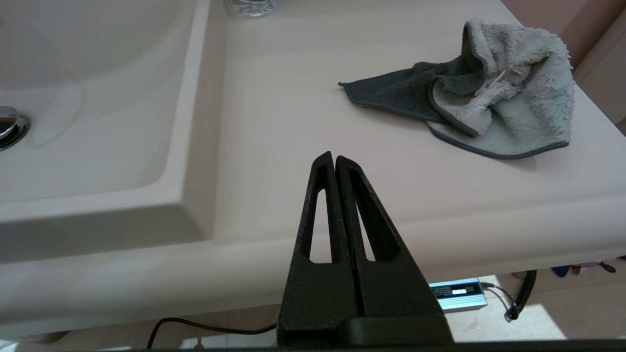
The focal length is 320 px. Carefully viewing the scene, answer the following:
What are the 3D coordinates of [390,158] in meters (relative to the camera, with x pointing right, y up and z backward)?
(0.069, 0.017, -0.283)

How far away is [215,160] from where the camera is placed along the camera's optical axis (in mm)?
282

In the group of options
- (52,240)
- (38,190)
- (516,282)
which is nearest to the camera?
(52,240)

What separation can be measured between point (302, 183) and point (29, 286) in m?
0.223

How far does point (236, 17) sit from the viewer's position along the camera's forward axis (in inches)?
16.48

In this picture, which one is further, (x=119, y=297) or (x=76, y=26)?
(x=76, y=26)

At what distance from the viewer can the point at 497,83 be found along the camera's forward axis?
27.7 cm

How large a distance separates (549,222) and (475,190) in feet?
0.192

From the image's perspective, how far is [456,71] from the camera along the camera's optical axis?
1.009 feet

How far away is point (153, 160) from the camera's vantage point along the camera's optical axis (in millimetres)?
314

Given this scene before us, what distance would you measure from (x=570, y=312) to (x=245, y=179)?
1.164 meters

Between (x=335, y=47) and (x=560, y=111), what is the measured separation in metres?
0.237

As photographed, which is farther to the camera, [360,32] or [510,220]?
[360,32]

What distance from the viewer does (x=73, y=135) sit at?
38.2 centimetres

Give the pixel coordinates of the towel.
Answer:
[484, 93]

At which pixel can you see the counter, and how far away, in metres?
[294, 111], 0.320 metres

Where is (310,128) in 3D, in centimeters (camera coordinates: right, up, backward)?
(-0.2, 4.7, -30.7)

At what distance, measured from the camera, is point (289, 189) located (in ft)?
0.883

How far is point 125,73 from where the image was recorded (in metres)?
0.422
